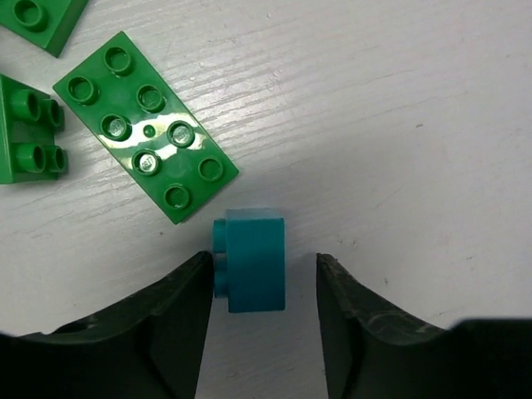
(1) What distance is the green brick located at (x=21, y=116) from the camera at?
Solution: 11.1cm
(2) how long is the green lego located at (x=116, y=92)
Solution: 6.2cm
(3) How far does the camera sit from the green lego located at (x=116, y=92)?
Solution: 12.9cm
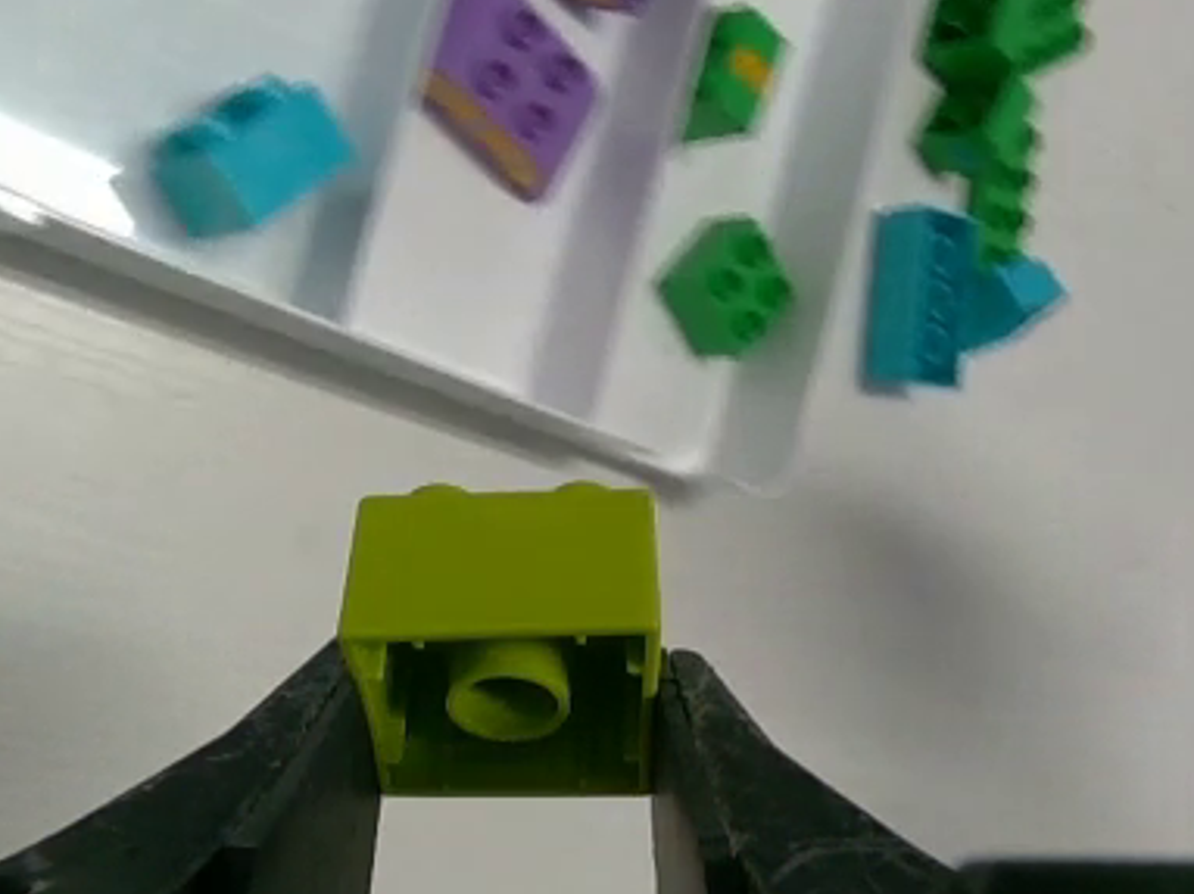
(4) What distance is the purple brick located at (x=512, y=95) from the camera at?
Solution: 31.6cm
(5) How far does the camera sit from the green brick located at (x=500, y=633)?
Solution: 12.7cm
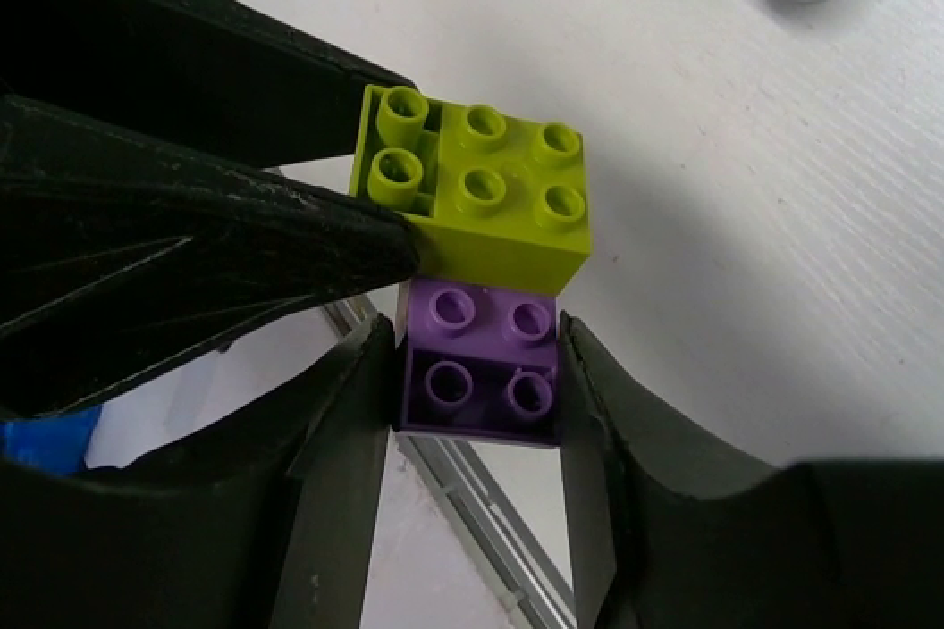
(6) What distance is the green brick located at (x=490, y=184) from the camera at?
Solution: 13.5cm
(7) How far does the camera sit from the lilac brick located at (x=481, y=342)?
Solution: 13.6cm
